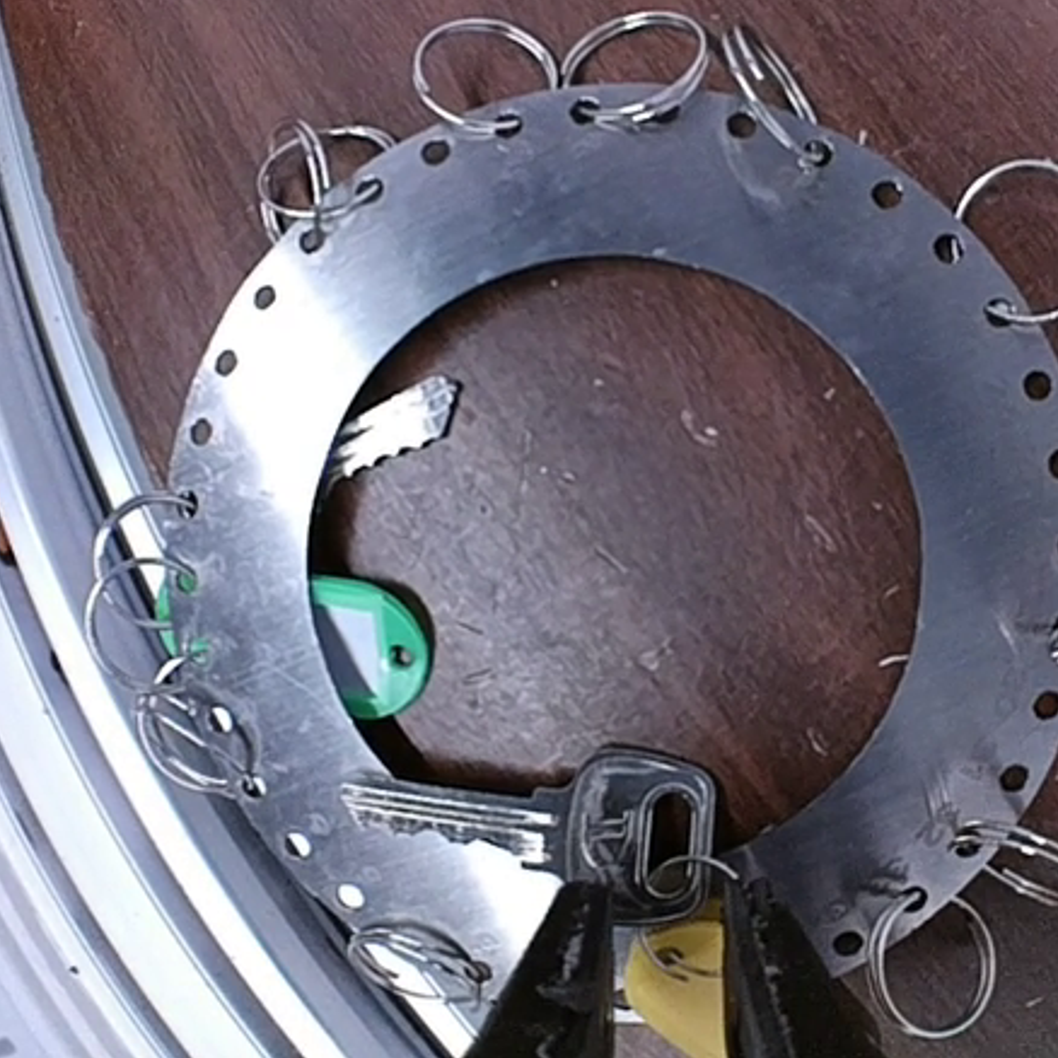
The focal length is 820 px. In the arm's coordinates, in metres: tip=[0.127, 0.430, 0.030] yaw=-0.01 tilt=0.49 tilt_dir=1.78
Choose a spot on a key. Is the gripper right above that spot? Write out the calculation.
Key: at (414, 416)
Going straight down, the gripper lands at: (674, 884)
Error right in the picture ≈ -0.037 m
Error up in the picture ≈ 0.066 m
Picture right, in the arm's axes = (cos(yaw), sin(yaw)) = (cos(-0.01), sin(-0.01)) = (1.000, -0.010)
Picture up, in the arm's axes = (-sin(yaw), cos(yaw)) = (0.010, 1.000)
Move = error right × picture right + error up × picture up = -0.037 × (1.000, -0.010) + 0.066 × (0.010, 1.000) = (-0.036, 0.066) m
New position = tip + move = (0.127, 0.430) + (-0.036, 0.066) = (0.091, 0.496) m
Length of the move = √((-0.036)² + 0.066²) = 0.075 m
Lined up (within 0.02 m)? 0.075 ≥ 0.02, so no
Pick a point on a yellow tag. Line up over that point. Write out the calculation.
Yellow tag: at (677, 1003)
Going straight down, the gripper lands at: (674, 884)
Error right in the picture ≈ 0.001 m
Error up in the picture ≈ -0.015 m
Picture right, in the arm's axes = (cos(yaw), sin(yaw)) = (cos(-0.01), sin(-0.01)) = (1.000, -0.010)
Picture up, in the arm's axes = (-sin(yaw), cos(yaw)) = (0.010, 1.000)
Move = error right × picture right + error up × picture up = 0.001 × (1.000, -0.010) + (-0.015) × (0.010, 1.000) = (0.001, -0.015) m
New position = tip + move = (0.127, 0.430) + (0.001, -0.015) = (0.128, 0.415) m
Length of the move = √(0.001² + (-0.015)²) = 0.015 m
Lined up before moving (within 0.02 m)? 0.015 < 0.02, so yes
